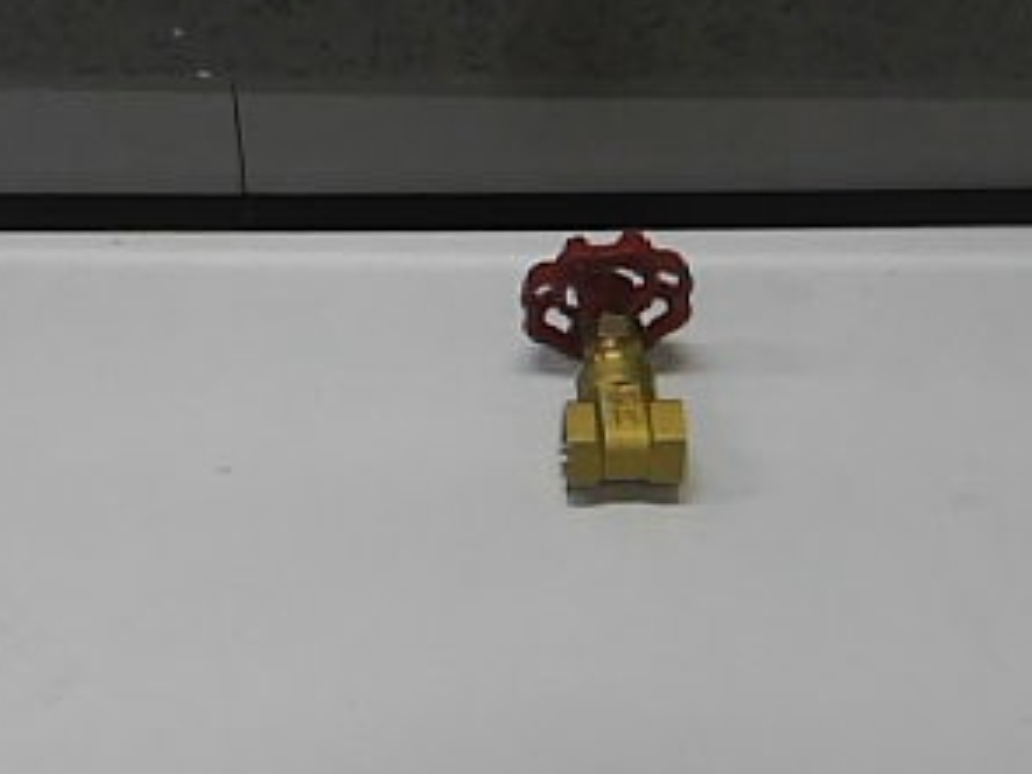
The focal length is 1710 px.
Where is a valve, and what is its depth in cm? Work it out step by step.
Location: (599, 306)
Opposite edges: (606, 243), (606, 492)
Size in pixels = 492 - 243 = 249 px
True size ≈ 7.3 cm
Depth = focal length × true size / size in pixels = 1710 × 7.3 / 249 = 50.1 cm
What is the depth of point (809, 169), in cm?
57.3
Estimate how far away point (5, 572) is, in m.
0.465
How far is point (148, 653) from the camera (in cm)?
44.7
